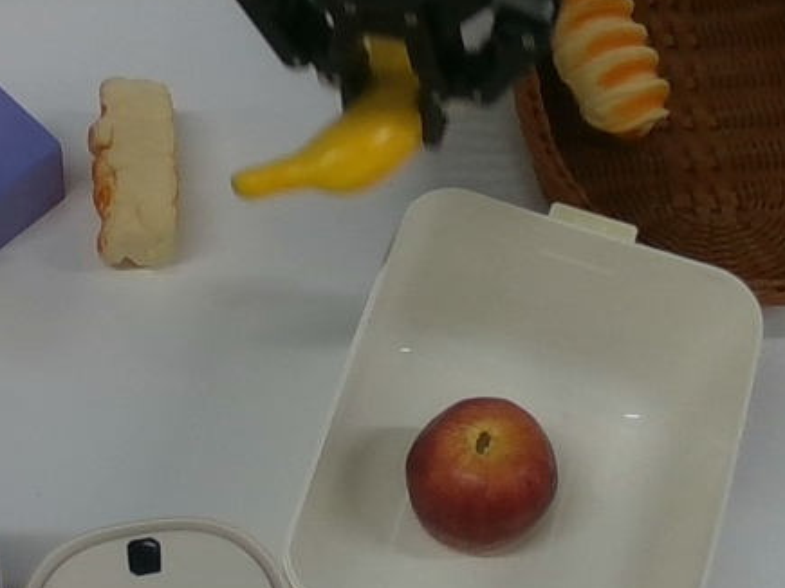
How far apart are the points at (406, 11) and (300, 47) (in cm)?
6.9
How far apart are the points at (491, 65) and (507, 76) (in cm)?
0.9
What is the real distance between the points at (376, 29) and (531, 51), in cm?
6.5
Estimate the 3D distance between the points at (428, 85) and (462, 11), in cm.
5.4
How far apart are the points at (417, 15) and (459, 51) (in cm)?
6.2
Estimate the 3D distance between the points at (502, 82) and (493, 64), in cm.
1.2
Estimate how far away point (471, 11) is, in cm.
64.0
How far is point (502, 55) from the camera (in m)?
0.656
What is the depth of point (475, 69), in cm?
68.6
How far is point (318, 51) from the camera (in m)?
0.704
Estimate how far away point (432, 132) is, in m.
0.724
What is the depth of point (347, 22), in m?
0.660
